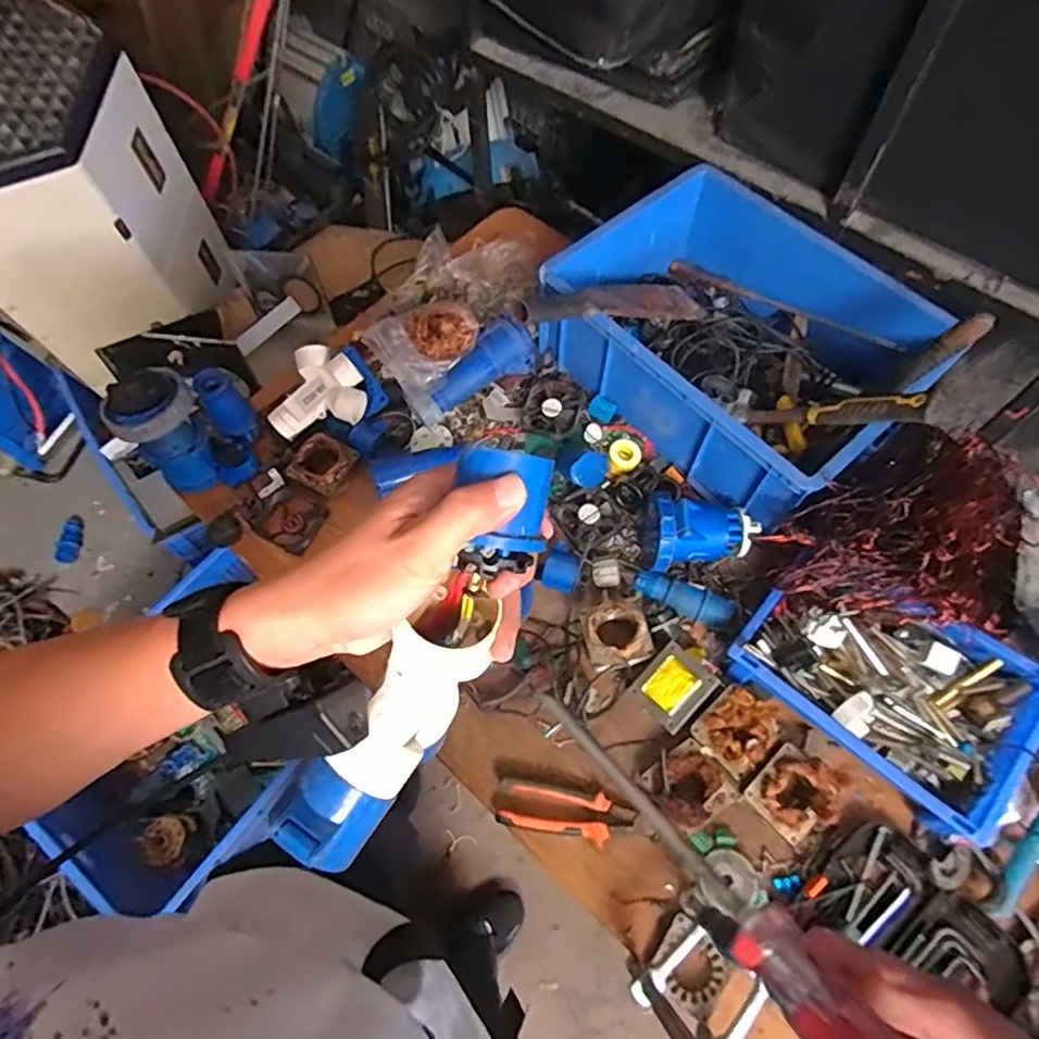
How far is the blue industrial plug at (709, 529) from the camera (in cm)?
84.1
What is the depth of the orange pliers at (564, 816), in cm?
74.7
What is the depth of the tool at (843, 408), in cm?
81.0
